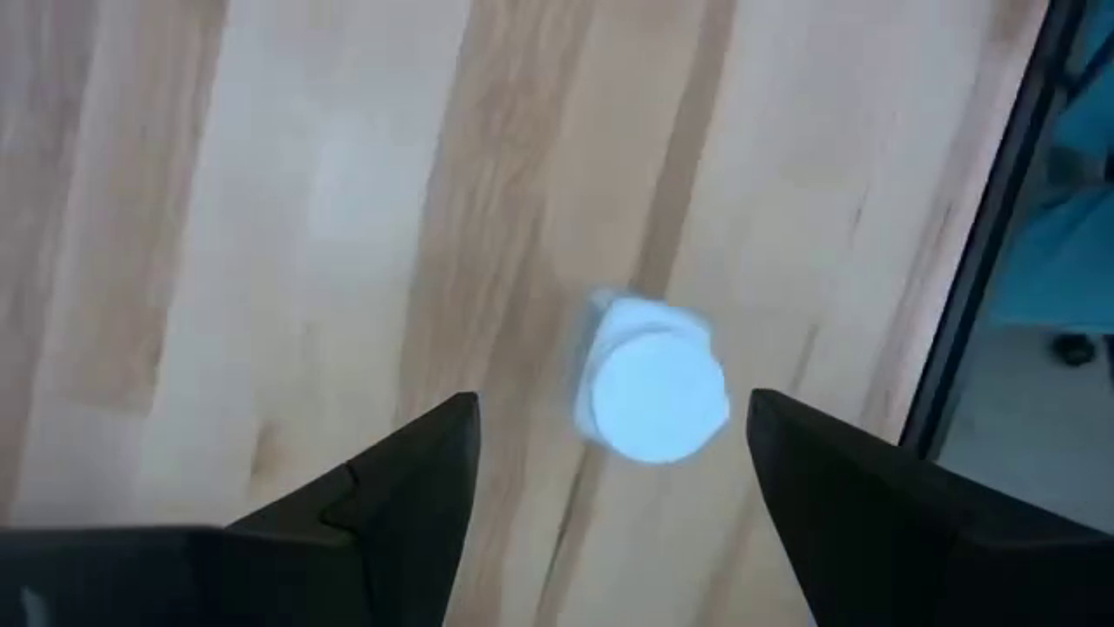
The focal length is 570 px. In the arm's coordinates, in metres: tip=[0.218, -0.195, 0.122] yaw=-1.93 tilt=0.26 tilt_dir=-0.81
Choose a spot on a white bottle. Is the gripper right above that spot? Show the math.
White bottle: pixel (655, 387)
Where the gripper would land: (551, 328)
Offset right in the image ≈ 0.021 m
Offset up in the image ≈ -0.005 m
Image right, in the arm's axes = (cos(yaw), sin(yaw)) = (cos(-1.93), sin(-1.93)) = (-0.352, -0.936)
Image up, in the arm's axes = (-sin(yaw), cos(yaw)) = (0.936, -0.352)
Move = offset right * image right + offset up * image up = 0.021 * (-0.352, -0.936) + (-0.005) * (0.936, -0.352) = (-0.012, -0.018) m
New position = tip + move = (0.218, -0.195) + (-0.012, -0.018) = (0.206, -0.213) m
Length of the move = sqrt((-0.012)^2 + (-0.018)^2) = 0.022 m
Lined up (within 0.02 m)? 0.022 >= 0.02, so no
